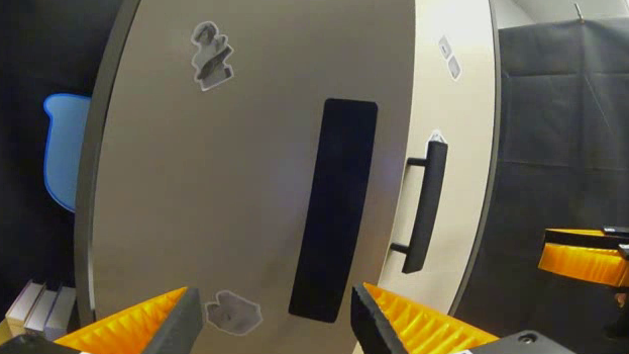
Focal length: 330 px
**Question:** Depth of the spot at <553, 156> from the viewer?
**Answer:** ~47.1 inches

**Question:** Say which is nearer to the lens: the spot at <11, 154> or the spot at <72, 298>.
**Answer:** The spot at <72, 298>

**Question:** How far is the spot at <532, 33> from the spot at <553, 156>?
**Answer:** ~27.1 inches

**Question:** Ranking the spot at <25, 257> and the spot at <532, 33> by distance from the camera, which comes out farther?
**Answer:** The spot at <532, 33>

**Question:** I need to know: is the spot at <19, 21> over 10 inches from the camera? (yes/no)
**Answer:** Yes

